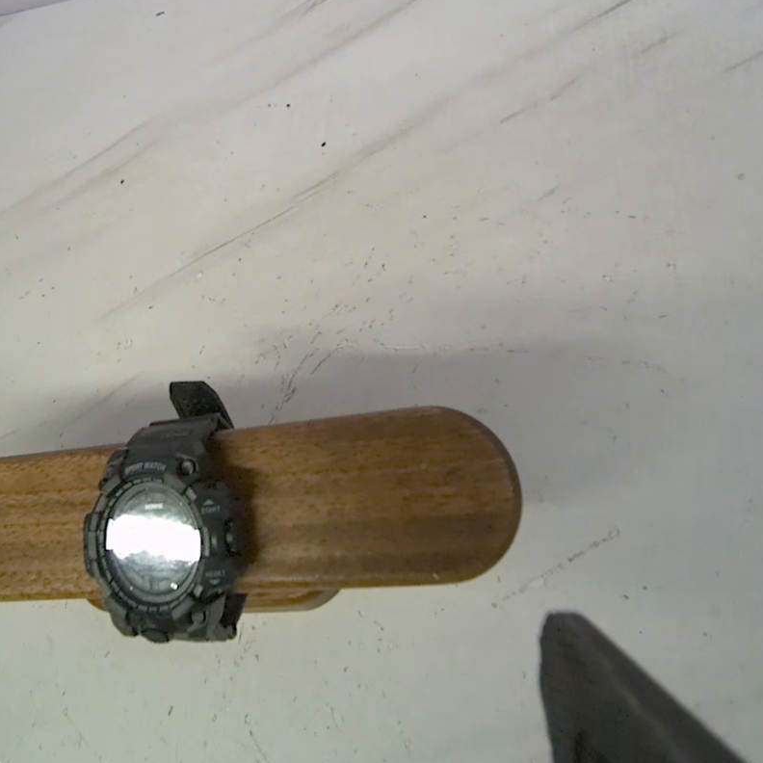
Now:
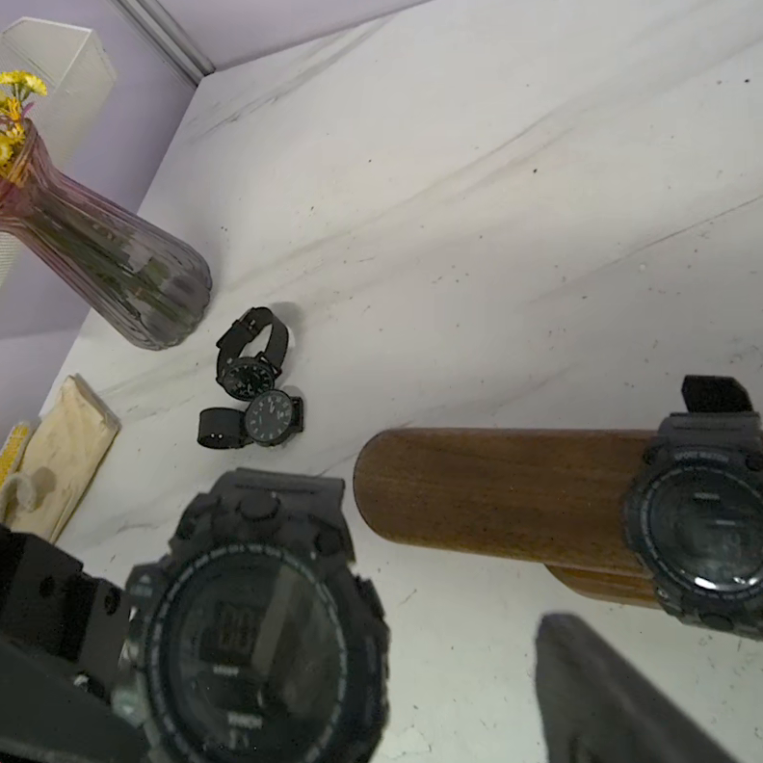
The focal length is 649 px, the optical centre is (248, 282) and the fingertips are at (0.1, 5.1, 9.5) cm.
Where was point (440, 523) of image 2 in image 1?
out of view
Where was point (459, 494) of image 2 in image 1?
out of view
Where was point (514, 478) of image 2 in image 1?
[12, 511]
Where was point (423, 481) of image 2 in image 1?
out of view
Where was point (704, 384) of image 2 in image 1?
[186, 390]
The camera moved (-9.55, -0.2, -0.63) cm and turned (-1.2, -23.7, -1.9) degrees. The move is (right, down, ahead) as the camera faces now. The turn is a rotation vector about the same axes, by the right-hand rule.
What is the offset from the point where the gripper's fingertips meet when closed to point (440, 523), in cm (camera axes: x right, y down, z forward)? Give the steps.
Same point in image 1: out of view, so can't triangulate
Depth by eye ~ 28.1 cm
Right of the camera ~ 8.3 cm
Down from the camera ~ 9.7 cm
Offset = (right, down, depth) - fingertips = (8.3, 9.7, 28.1) - (0.1, 5.1, 9.5) = (8.2, 4.6, 18.6) cm
Between the fingers? no
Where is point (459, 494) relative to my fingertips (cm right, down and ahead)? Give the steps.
Same point in image 1: out of view, so can't triangulate
Depth by eye ~ 27.8 cm
Right of the camera ~ 9.0 cm
Down from the camera ~ 8.5 cm
Offset = (right, down, depth) - fingertips = (9.0, 8.5, 27.8) - (0.1, 5.1, 9.5) = (8.9, 3.4, 18.3) cm
Between the fingers? no
